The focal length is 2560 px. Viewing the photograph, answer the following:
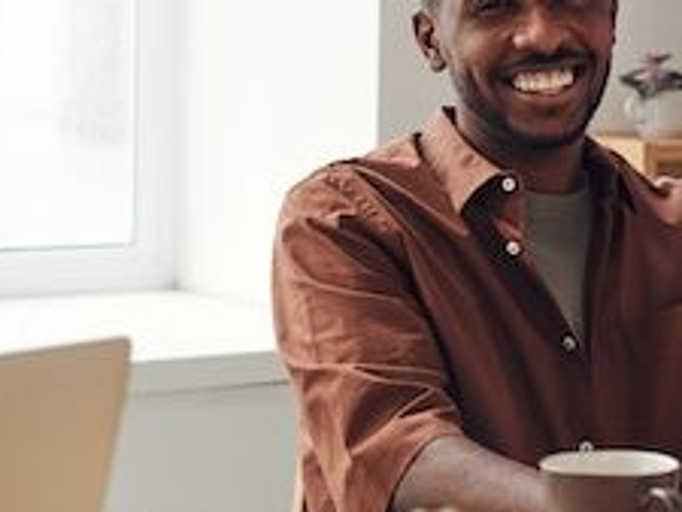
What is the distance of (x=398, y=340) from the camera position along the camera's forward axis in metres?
2.54

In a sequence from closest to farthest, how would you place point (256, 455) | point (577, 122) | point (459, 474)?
1. point (459, 474)
2. point (577, 122)
3. point (256, 455)

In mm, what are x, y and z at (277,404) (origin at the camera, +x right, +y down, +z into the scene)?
(-89, 207, 3571)

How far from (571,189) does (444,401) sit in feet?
1.48

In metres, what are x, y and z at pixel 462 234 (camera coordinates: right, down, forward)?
(0.13, -0.02, 2.71)

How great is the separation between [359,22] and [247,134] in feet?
1.04

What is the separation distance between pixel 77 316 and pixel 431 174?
3.56ft

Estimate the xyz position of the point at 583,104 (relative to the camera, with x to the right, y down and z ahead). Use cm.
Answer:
(27, -17, 280)

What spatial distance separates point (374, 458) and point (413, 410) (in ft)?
0.23

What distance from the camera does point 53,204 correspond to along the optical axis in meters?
3.92

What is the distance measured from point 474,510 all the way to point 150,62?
1784 mm

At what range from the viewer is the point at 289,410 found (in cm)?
358

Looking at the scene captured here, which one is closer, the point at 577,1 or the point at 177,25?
the point at 577,1

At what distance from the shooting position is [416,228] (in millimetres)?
2697

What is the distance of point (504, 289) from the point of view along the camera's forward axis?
8.89 ft

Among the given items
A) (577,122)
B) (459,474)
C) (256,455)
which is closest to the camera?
(459,474)

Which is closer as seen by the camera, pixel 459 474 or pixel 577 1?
pixel 459 474

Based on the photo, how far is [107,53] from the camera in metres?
3.93

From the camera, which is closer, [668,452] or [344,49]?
[668,452]

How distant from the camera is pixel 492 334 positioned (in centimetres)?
270

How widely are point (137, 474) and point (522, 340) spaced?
0.93 metres

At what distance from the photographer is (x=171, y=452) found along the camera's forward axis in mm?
3503

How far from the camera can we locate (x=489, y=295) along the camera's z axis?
2.71 meters
